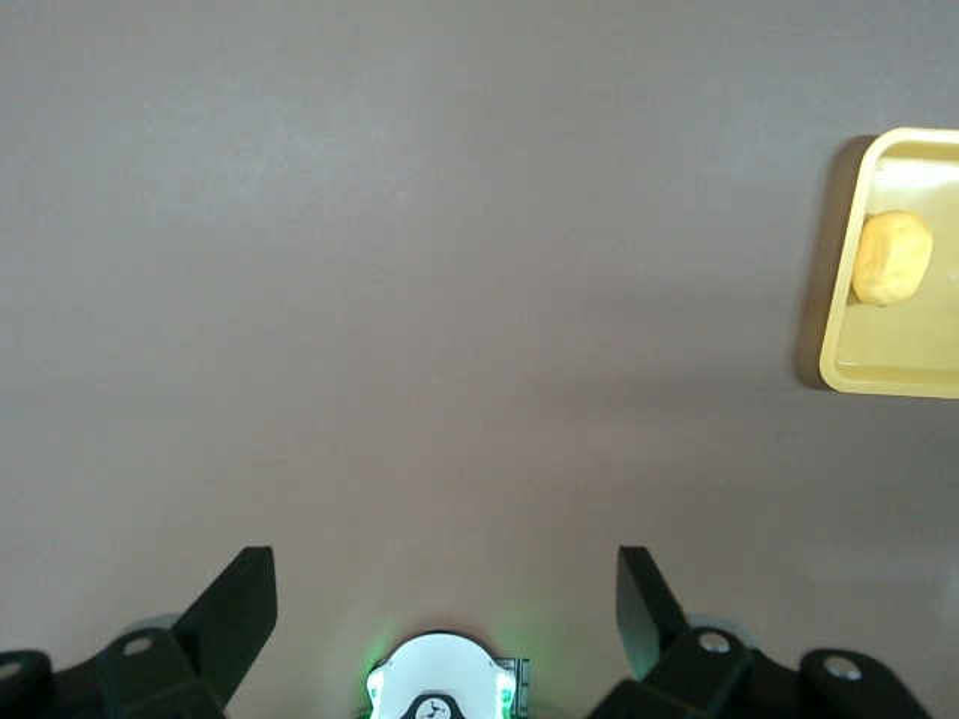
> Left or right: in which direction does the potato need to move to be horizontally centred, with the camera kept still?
left
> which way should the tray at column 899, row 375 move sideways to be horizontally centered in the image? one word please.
left
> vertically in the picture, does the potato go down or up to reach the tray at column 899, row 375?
down
